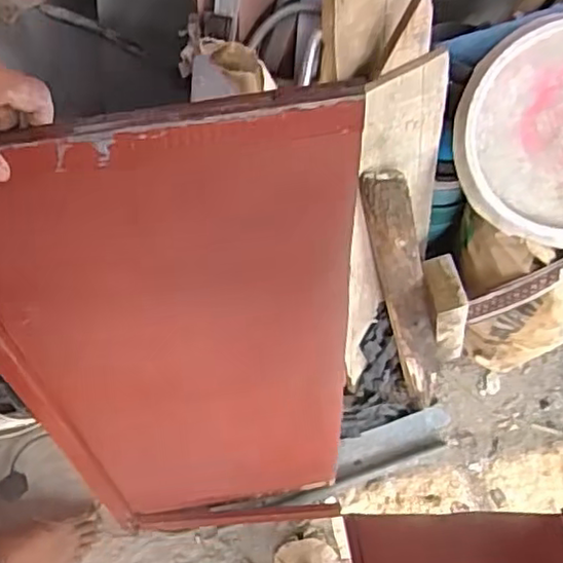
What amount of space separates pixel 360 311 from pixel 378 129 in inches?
13.95

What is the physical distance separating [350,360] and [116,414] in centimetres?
53.0

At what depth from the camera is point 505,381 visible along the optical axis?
56.01 inches

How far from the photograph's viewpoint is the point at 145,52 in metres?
1.00

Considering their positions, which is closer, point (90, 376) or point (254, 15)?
point (90, 376)

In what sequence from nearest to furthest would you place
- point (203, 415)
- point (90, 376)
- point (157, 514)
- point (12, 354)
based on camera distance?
point (12, 354) → point (90, 376) → point (203, 415) → point (157, 514)

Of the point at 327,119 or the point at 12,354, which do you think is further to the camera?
the point at 12,354

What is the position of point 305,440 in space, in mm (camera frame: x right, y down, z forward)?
(39, 256, 1027)

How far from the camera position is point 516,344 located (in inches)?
52.86

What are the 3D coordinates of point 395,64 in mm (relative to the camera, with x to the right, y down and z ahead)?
(147, -284, 952)

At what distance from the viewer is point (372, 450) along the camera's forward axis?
132.2 centimetres

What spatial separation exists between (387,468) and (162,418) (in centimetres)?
57.0

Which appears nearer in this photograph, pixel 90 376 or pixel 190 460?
pixel 90 376

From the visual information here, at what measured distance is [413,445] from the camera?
132.1cm

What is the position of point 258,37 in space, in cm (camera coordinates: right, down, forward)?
(-3.7, -33.1, 96.3)

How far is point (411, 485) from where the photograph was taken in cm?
132.0

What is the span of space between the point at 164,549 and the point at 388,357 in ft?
1.89

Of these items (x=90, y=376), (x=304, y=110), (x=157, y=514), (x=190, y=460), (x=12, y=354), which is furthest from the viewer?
(x=157, y=514)

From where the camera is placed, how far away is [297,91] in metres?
0.53

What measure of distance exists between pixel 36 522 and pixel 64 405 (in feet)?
1.47

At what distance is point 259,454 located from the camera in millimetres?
1049

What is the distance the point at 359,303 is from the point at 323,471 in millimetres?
316

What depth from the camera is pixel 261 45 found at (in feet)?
3.18
